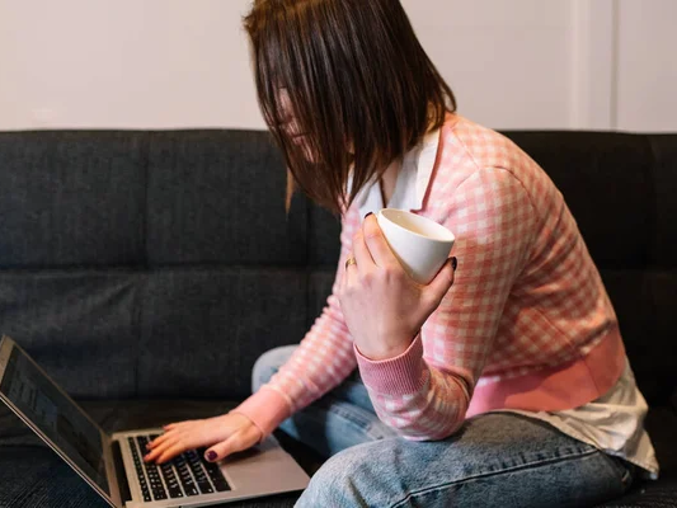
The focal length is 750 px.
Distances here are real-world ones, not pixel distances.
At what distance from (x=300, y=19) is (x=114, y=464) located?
0.72m

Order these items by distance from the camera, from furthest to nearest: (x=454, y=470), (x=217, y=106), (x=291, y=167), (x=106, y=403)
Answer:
(x=217, y=106)
(x=106, y=403)
(x=291, y=167)
(x=454, y=470)

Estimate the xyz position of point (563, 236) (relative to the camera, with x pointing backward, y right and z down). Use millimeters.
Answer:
(-979, 293, -22)

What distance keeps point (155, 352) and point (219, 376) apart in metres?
0.14

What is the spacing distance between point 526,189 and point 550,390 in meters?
0.28

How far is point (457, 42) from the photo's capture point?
1766mm

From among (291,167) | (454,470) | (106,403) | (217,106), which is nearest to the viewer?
(454,470)

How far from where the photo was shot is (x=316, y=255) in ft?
5.08

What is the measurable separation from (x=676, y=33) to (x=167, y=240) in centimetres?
128

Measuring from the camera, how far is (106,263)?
1.53 metres

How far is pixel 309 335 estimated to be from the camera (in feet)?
4.22

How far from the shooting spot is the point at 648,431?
52.9 inches

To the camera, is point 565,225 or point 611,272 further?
point 611,272

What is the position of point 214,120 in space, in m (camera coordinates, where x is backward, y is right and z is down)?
(-1.78, -0.29, -0.32)

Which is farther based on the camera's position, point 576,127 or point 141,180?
point 576,127

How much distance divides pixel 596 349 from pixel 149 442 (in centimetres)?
69

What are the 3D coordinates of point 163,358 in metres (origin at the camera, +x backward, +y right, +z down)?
(-1.51, -0.35, 0.21)

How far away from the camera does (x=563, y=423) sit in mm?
965

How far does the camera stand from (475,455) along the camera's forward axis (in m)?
0.89

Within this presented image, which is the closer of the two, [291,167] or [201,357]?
[291,167]

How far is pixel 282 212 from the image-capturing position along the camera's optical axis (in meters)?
1.53

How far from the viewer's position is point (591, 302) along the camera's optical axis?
101 centimetres

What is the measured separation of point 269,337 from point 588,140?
755 mm
